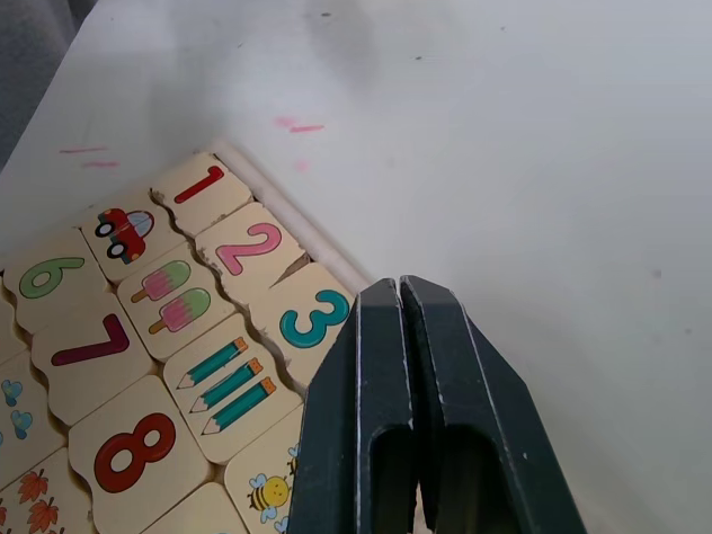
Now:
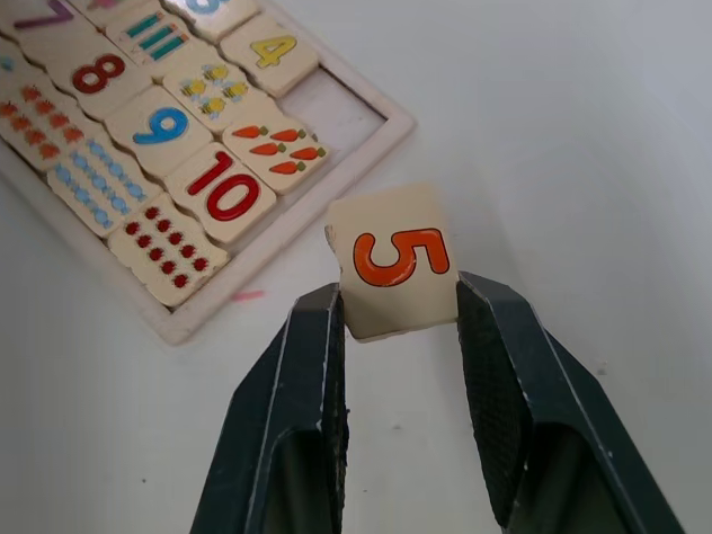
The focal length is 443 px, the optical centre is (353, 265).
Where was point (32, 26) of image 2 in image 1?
[73, 361]
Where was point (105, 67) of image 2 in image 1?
[147, 439]
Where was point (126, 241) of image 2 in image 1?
out of view
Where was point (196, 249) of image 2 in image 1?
out of view
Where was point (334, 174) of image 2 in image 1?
out of view
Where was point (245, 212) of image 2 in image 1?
out of view
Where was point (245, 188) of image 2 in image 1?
out of view
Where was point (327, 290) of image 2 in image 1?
on the gripper
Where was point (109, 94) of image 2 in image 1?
[141, 496]
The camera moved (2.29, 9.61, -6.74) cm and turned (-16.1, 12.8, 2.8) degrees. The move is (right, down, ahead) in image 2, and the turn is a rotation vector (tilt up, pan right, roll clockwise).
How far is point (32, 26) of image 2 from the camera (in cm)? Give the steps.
In image 1: (73, 361)
Lens distortion: small
With the camera's turn undone = (73, 361) rotated by (16.1, -12.8, -2.8) degrees = (-77, 259)
Parallax in y = 259 − 26 = 233 px
Pixels from centre = 259 − 265 = -6 px
Depth = (focal length × move down − pixels from centre × move ahead) / parallax = (443 × 9.61 − (-6) × (-6.74)) / 233 = (4257.23 − 40.44) / 233 = 4216.79 / 233 = 18.1 cm
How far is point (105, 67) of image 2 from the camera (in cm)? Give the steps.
In image 1: (147, 439)
Lens distortion: small
With the camera's turn undone = (147, 439) rotated by (16.1, -12.8, -2.8) degrees = (39, 332)
Parallax in y = 332 − 67 = 265 px
Pixels from centre = 332 − 265 = 67 px
Depth = (focal length × move down − pixels from centre × move ahead) / parallax = (443 × 9.61 − 67 × (-6.74)) / 265 = (4257.23 − (-451.58)) / 265 = 4708.81 / 265 = 17.8 cm
